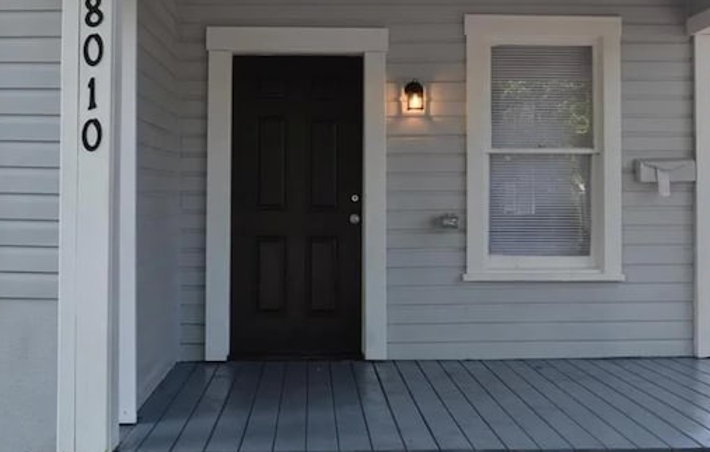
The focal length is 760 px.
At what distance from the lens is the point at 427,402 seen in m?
3.95

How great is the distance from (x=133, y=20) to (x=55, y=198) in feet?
3.32

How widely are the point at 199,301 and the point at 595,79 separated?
9.75 feet

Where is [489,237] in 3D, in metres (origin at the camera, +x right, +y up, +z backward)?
(0.88, -0.07, -5.04)

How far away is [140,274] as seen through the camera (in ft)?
12.5

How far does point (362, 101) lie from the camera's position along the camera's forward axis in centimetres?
504

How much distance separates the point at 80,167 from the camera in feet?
10.3

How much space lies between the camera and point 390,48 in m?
4.92

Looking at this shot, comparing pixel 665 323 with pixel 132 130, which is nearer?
pixel 132 130

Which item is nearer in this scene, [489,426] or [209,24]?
[489,426]

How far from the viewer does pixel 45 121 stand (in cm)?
325

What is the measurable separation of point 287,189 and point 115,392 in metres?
2.11

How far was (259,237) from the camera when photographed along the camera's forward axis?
5021 millimetres

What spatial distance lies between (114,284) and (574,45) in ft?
11.2

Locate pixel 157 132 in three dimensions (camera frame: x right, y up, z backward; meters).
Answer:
(-1.11, 0.53, -4.24)

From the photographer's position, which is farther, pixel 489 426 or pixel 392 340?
pixel 392 340

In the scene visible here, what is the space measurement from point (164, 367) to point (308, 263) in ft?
3.80

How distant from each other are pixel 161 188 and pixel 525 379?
2371 millimetres

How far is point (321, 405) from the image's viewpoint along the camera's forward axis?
3884 millimetres

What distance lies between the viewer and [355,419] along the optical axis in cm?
364

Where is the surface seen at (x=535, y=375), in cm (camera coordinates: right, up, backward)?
(106, -88, -456)
